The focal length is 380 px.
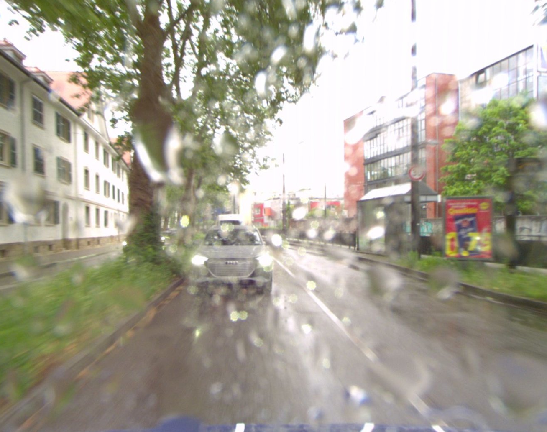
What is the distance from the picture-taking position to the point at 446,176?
43.4m

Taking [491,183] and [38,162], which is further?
[491,183]

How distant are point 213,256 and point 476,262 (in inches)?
306

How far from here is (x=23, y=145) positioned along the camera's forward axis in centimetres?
1932

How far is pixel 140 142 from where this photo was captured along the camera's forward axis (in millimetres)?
10278

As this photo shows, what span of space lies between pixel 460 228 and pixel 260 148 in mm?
14672

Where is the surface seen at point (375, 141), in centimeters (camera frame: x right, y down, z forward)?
(1537, -1132, 6125)

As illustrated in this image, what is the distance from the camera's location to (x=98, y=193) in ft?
106

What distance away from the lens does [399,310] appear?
7.88 meters

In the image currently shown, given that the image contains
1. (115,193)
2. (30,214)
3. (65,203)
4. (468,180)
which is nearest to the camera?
(30,214)

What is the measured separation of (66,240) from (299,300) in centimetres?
2262

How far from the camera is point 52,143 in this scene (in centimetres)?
2327

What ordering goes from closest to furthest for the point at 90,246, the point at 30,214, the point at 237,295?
1. the point at 237,295
2. the point at 30,214
3. the point at 90,246

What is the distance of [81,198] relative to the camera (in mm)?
27528

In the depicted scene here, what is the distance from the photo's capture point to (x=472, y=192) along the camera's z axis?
112 ft

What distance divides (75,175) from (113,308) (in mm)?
24051

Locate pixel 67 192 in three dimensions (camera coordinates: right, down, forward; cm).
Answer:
(-1445, -162, 2547)

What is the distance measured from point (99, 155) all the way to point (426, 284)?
30429 mm

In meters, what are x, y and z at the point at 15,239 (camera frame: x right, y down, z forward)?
(-13.32, 1.23, 18.39)

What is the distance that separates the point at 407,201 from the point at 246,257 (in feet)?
32.1

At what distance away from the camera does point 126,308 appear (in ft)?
22.3

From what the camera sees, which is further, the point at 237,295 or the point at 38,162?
the point at 38,162

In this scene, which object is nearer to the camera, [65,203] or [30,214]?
[30,214]
